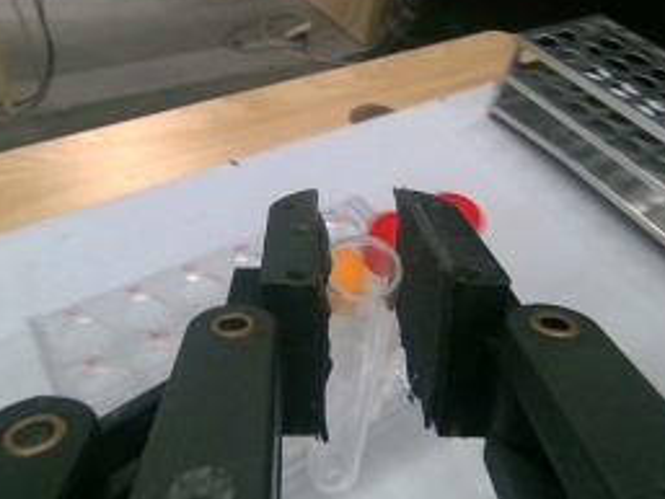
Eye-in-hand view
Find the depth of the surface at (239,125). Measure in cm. 45.3 centimetres
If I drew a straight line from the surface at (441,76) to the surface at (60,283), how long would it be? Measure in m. 0.403 metres
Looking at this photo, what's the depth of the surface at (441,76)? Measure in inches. 21.7 inches
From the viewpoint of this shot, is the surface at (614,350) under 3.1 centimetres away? Nope
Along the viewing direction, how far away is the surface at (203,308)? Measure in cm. 22.2 centimetres
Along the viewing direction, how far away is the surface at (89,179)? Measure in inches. 15.2 inches
